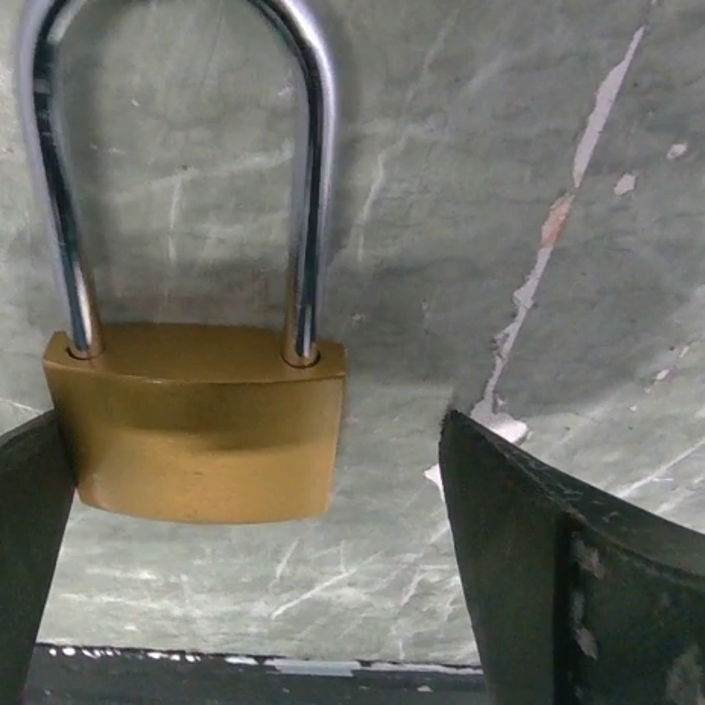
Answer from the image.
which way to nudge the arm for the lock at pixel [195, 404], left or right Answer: left
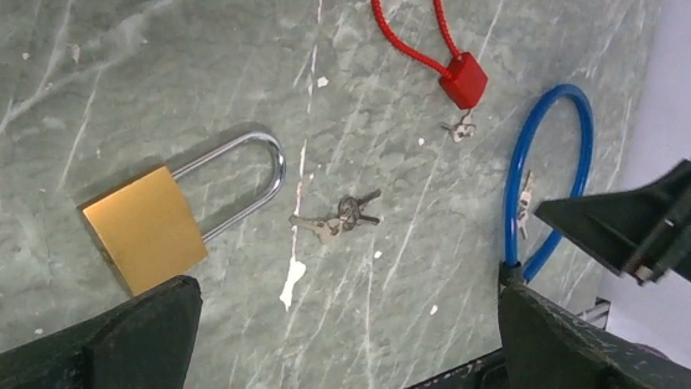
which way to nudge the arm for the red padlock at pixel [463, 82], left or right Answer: right
